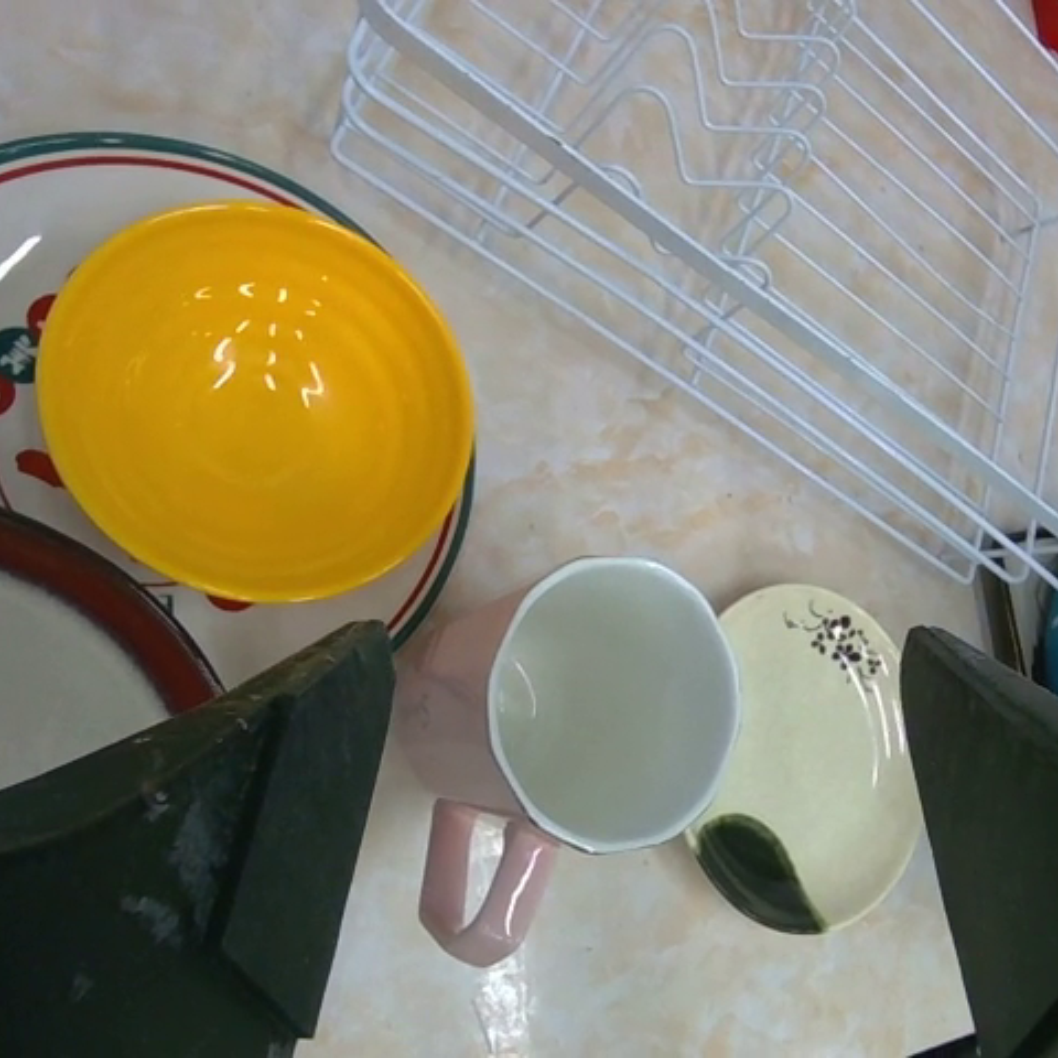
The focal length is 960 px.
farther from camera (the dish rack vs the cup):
dish rack
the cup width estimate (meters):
0.11
